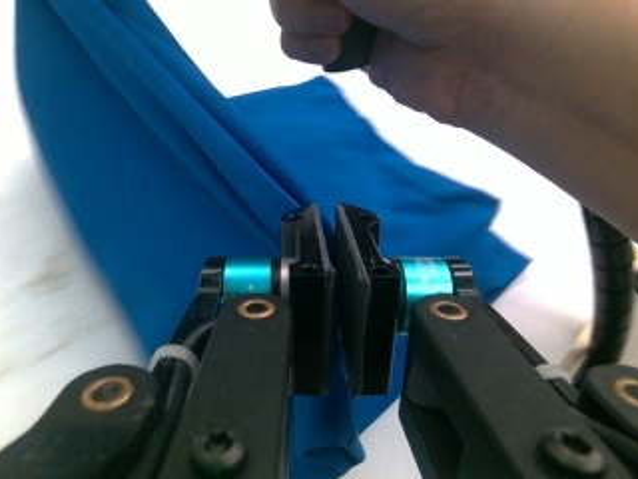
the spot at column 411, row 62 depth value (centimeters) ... 15.0
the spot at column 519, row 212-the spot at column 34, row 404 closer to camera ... spot at column 34, row 404
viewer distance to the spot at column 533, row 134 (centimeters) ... 13.6
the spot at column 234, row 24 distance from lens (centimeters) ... 40.7
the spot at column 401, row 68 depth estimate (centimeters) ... 15.3
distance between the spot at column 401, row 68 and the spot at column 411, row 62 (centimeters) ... 0.4
